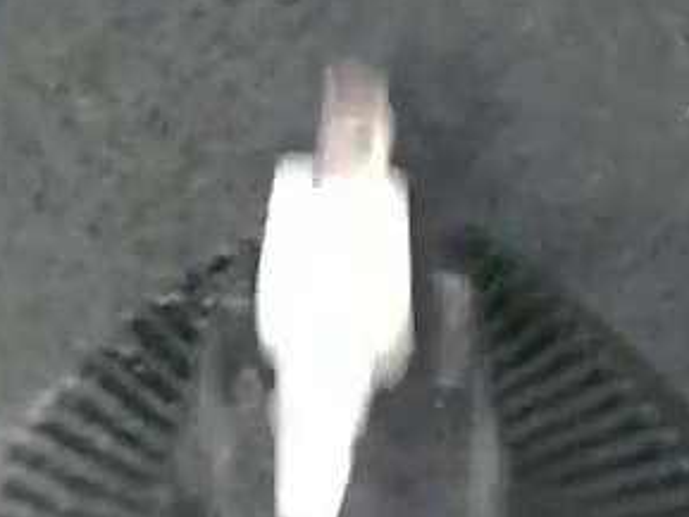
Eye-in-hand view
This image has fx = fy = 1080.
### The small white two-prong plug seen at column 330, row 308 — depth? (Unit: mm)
110

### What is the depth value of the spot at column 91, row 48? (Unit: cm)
11.6

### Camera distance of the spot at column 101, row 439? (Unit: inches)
3.9

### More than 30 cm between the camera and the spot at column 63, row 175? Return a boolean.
False

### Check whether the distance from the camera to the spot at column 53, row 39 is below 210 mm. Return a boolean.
True

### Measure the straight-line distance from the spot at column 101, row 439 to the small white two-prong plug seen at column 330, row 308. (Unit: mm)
25

